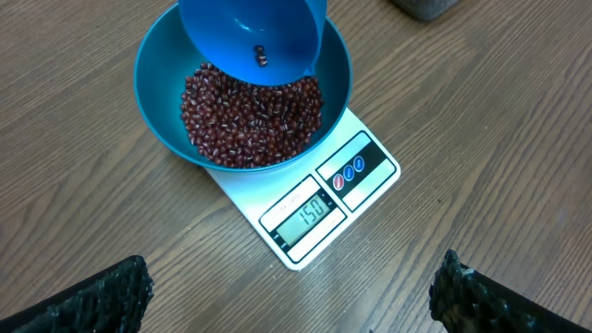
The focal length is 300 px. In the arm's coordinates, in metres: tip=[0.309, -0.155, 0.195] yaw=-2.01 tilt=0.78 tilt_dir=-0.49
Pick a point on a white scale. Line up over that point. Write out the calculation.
White scale: pixel (301, 200)
Spot straight below the gripper: (285, 269)
Offset right in the image ≈ 0.014 m
Offset up in the image ≈ 0.063 m
Image right, in the arm's axes = (cos(yaw), sin(yaw)) = (cos(-2.01), sin(-2.01)) = (-0.425, -0.905)
Image up, in the arm's axes = (-sin(yaw), cos(yaw)) = (0.905, -0.425)
Move = offset right × image right + offset up × image up = 0.014 × (-0.425, -0.905) + 0.063 × (0.905, -0.425) = (0.051, -0.039) m
Goal = tip + move = (0.309, -0.155) + (0.051, -0.039) = (0.360, -0.194) m
Length of the move = √(0.051² + (-0.039)²) = 0.064 m
Lined up already (within 0.02 m)? 0.064 ≥ 0.02, so no
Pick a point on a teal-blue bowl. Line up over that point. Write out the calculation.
Teal-blue bowl: pixel (169, 58)
Spot straight below the gripper: (285, 269)
Offset right in the image ≈ -0.106 m
Offset up in the image ≈ 0.173 m
Image right, in the arm's axes = (cos(yaw), sin(yaw)) = (cos(-2.01), sin(-2.01)) = (-0.425, -0.905)
Image up, in the arm's axes = (-sin(yaw), cos(yaw)) = (0.905, -0.425)
Move = offset right × image right + offset up × image up = -0.106 × (-0.425, -0.905) + 0.173 × (0.905, -0.425) = (0.202, 0.022) m
Goal = tip + move = (0.309, -0.155) + (0.202, 0.022) = (0.511, -0.133) m
Length of the move = √(0.202² + 0.022²) = 0.203 m
Lined up already (within 0.02 m)? 0.203 ≥ 0.02, so no
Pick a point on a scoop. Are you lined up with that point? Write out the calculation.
Scoop: pixel (228, 26)
Spot straight below the gripper: (285, 269)
Offset right in the image ≈ -0.044 m
Offset up in the image ≈ 0.158 m
Image right, in the arm's axes = (cos(yaw), sin(yaw)) = (cos(-2.01), sin(-2.01)) = (-0.425, -0.905)
Image up, in the arm's axes = (-sin(yaw), cos(yaw)) = (0.905, -0.425)
Move = offset right × image right + offset up × image up = -0.044 × (-0.425, -0.905) + 0.158 × (0.905, -0.425) = (0.162, -0.027) m
Goal = tip + move = (0.309, -0.155) + (0.162, -0.027) = (0.471, -0.182) m
Length of the move = √(0.162² + (-0.027)²) = 0.164 m
Lined up (within 0.02 m)? 0.164 ≥ 0.02, so no
